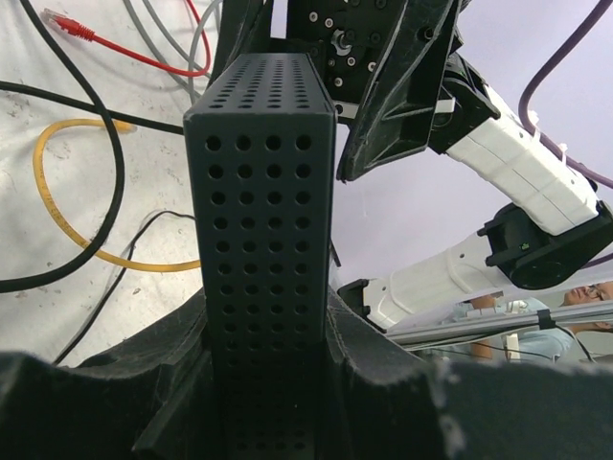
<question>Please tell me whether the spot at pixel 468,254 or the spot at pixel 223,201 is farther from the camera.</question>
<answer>the spot at pixel 468,254</answer>
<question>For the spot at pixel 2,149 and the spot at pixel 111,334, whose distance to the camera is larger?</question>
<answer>the spot at pixel 111,334</answer>
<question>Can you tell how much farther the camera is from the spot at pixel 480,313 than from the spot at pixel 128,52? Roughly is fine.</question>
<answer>around 514 mm</answer>
